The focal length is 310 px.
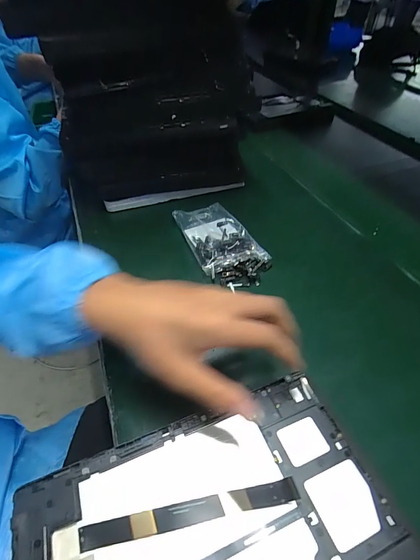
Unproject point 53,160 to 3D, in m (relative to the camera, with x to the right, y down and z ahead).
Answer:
(-0.287, -0.218, 0.569)

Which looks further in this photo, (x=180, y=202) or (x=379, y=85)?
(x=379, y=85)

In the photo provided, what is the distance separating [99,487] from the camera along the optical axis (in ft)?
0.75

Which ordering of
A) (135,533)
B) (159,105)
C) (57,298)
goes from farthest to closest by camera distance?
(159,105) → (57,298) → (135,533)

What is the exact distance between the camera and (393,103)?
3.770 ft

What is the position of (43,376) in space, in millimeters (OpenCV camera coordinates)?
(-589, 343, 1101)

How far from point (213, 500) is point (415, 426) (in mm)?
186

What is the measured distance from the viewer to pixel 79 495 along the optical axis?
222mm

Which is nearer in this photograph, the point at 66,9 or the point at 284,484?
the point at 284,484

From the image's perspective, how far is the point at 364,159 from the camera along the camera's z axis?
2.508ft

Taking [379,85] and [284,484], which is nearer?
[284,484]

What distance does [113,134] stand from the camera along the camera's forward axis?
1.374ft

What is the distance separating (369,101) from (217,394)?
1.35 meters

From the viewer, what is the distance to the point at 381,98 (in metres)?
1.15

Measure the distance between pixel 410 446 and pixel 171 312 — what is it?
0.23 meters

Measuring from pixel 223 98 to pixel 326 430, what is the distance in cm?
41.0

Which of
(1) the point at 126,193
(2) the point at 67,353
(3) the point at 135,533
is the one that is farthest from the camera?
(2) the point at 67,353

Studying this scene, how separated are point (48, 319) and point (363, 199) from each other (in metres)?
0.56

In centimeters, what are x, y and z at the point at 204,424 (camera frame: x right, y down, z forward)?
(-0.4, 11.8, 25.2)

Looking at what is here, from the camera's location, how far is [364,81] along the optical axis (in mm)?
1135

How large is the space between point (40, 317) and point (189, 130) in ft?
1.07

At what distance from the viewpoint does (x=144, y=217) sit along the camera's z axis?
1.766 feet

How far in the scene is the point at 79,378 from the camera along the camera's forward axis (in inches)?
42.59
